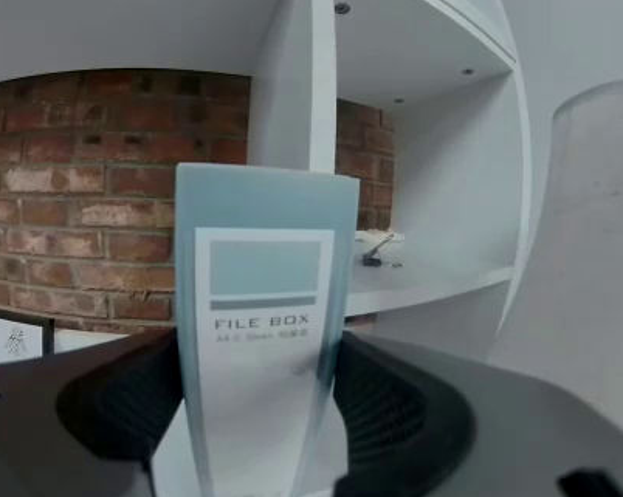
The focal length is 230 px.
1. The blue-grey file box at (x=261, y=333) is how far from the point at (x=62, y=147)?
0.478 m.
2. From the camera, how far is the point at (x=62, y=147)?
0.236 m.
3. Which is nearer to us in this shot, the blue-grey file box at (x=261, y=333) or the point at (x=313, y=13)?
The blue-grey file box at (x=261, y=333).
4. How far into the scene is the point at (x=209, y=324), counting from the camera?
0.065 m.
